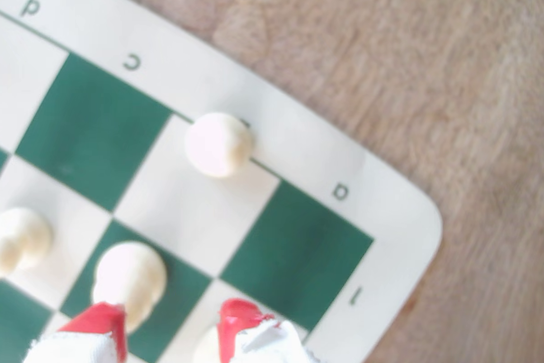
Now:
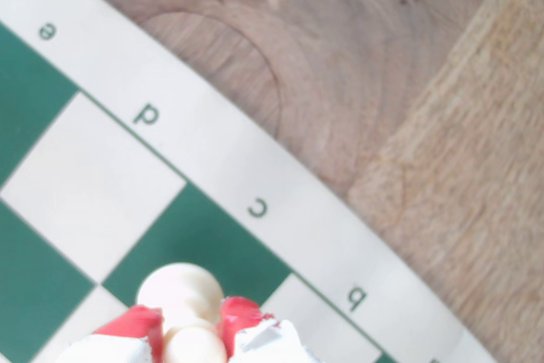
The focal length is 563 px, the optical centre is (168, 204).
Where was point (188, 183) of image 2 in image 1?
[70, 54]
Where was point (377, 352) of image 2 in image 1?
[275, 179]
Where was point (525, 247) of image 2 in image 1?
[416, 67]
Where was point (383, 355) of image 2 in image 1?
[282, 182]
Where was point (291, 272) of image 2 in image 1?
[172, 112]
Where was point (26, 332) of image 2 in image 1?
out of view
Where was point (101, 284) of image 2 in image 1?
[14, 153]
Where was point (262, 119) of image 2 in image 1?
out of view
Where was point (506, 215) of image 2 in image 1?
[385, 38]
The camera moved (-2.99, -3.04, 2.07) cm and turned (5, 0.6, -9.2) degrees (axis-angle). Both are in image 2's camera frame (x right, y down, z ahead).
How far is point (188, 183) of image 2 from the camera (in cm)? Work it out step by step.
Match in image 1: (70, 54)
Lens distortion: too large to triangulate
Estimated depth ≈ 14.5 cm
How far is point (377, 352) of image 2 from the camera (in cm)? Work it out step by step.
Match in image 1: (275, 179)
Lens distortion: too large to triangulate
Estimated depth ≈ 14.5 cm
